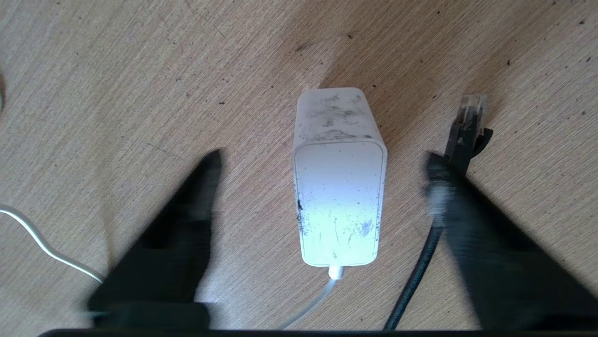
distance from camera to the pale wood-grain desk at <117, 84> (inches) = 6
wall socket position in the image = not in this picture
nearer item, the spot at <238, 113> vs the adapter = adapter
